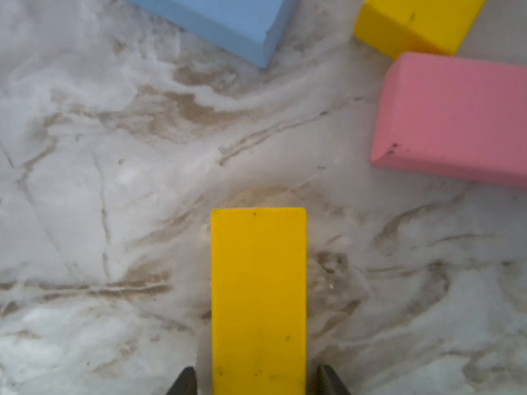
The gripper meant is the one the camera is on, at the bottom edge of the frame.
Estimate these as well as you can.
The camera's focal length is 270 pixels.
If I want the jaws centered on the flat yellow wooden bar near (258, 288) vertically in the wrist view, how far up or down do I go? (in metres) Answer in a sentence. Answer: To line the gripper up with the flat yellow wooden bar near (258, 288) in its own frame, it must move 0.036 m up.
